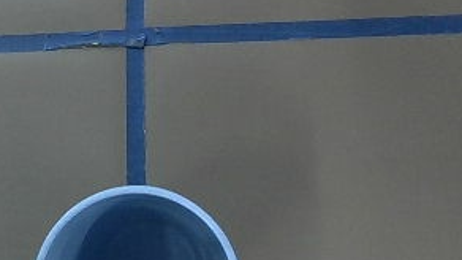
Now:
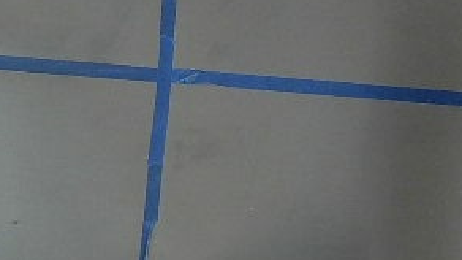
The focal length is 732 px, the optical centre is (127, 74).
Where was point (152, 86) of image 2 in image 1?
out of view
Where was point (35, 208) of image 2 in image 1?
out of view
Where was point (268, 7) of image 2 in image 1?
out of view
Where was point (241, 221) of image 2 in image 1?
out of view
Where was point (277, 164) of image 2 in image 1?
out of view
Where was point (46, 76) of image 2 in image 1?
out of view
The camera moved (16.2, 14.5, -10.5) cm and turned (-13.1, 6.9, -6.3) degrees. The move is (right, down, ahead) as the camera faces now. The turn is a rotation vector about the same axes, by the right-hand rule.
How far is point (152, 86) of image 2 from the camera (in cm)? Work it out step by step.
In image 1: out of view, so can't triangulate
Depth by eye ~ 50.5 cm
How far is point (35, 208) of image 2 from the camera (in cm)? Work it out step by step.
In image 1: out of view, so can't triangulate
Depth by eye ~ 50.7 cm
